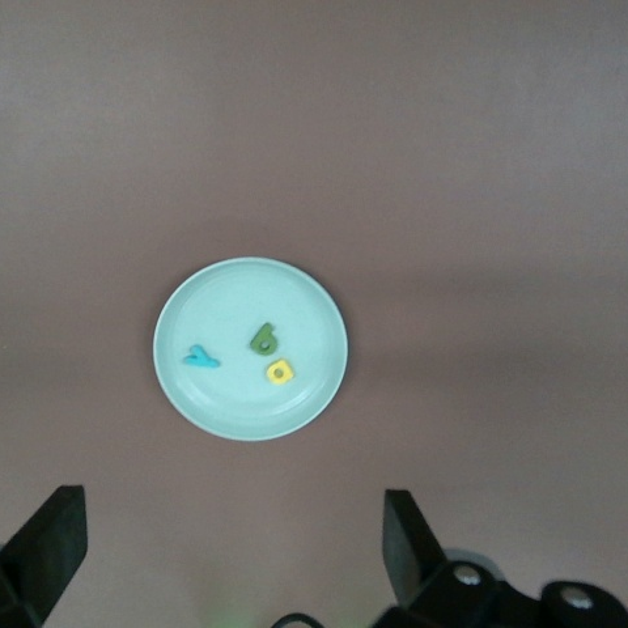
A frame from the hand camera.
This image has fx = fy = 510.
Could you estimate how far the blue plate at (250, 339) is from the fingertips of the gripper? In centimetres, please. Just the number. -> 37.5
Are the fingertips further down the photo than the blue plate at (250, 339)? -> yes
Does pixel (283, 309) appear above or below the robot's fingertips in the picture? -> above
